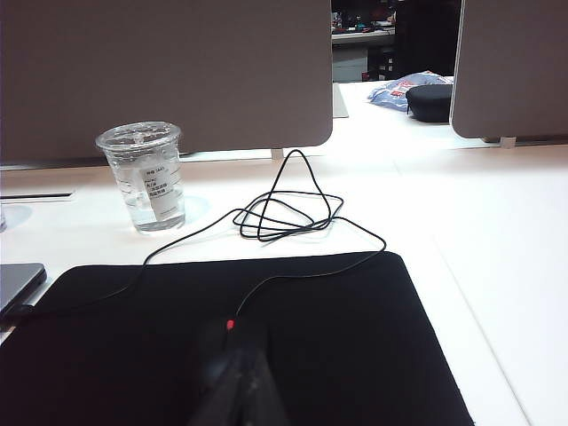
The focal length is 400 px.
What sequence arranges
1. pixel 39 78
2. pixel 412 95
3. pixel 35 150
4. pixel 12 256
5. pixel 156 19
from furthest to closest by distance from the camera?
pixel 412 95, pixel 35 150, pixel 39 78, pixel 156 19, pixel 12 256

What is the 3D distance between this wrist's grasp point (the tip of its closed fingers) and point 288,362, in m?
0.224

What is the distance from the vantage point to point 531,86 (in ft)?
2.121

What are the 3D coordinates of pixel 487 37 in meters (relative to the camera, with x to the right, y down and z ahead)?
(0.303, -0.265, 0.618)

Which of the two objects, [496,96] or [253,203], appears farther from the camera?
[496,96]

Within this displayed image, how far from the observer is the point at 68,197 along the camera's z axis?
2.086 ft

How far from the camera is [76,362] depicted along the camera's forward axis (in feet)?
1.046

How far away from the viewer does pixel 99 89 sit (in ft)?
2.240

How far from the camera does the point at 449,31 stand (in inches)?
109.26

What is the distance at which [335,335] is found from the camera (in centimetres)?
32.9

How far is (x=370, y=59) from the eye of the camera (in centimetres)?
374.1

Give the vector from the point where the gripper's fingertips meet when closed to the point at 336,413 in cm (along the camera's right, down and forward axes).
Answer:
(4.0, 9.5, 17.0)

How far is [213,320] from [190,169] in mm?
431

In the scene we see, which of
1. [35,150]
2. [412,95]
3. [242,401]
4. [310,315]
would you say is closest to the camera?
[242,401]

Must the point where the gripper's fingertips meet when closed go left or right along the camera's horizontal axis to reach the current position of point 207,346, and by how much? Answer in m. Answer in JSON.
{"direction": "left", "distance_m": 0.050}

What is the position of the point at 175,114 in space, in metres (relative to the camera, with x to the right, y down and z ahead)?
(-0.196, -0.167, 0.697)

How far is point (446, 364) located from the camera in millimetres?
296

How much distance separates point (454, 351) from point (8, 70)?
78.0cm

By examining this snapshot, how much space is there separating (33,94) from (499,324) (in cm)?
76.7

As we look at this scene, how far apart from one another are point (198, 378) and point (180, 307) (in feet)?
0.383

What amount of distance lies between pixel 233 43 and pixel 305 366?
20.28 inches

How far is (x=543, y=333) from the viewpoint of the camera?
0.320m

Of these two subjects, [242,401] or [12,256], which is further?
[12,256]

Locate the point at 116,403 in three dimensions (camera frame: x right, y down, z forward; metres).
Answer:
(-0.120, 0.134, 0.283)

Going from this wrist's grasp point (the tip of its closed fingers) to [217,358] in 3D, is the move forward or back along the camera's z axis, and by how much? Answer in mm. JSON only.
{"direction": "forward", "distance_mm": 181}

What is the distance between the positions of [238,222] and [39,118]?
0.456m

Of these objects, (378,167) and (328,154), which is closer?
(378,167)
